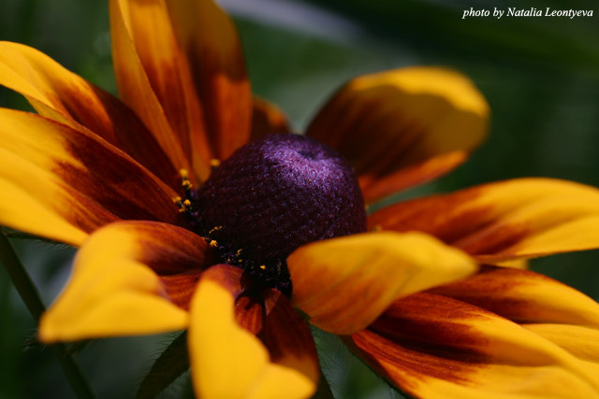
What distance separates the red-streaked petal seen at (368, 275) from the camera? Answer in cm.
Approximately 11.8 centimetres.
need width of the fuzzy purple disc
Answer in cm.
I'd say 1.9 centimetres.
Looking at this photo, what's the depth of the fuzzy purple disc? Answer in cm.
It's about 14.2 centimetres away.
